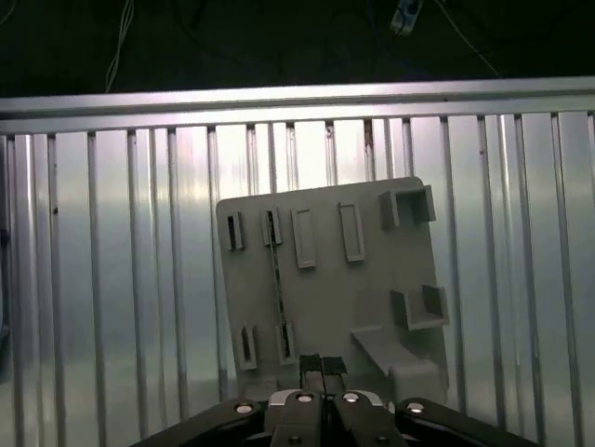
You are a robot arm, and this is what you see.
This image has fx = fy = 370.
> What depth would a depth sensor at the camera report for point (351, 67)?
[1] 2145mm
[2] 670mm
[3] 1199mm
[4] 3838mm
3
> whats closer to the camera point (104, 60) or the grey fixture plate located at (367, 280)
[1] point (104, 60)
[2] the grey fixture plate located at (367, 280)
2
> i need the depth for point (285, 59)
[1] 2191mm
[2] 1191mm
2
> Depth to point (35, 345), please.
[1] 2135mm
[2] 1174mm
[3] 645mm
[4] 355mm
4
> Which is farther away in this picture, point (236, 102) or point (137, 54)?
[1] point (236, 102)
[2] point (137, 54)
2
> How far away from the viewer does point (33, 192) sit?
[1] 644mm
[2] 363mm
2
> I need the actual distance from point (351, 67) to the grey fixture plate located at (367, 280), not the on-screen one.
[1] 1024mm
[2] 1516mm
1
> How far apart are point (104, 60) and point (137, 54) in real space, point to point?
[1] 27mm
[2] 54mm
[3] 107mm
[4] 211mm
3
